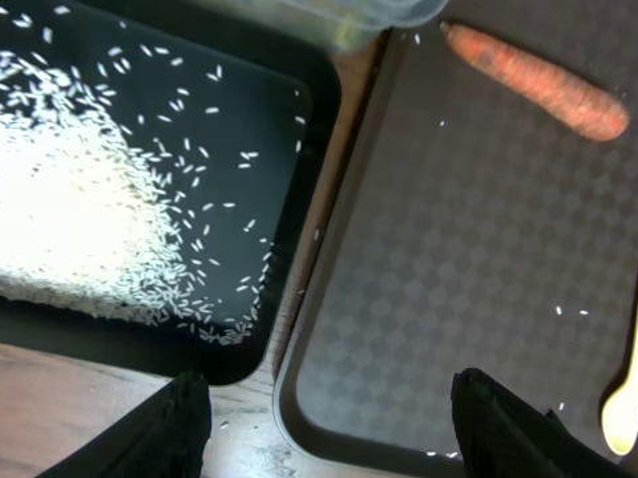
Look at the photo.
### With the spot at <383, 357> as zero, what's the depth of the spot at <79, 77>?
-5.2 centimeters

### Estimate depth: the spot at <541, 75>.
25.1 centimeters

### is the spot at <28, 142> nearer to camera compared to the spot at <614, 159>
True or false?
True

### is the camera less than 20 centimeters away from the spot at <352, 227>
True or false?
False

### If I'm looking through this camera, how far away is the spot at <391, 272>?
27.8 centimeters

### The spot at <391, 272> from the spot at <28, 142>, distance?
22.2 centimeters

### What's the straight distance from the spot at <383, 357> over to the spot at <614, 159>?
20.8 centimeters

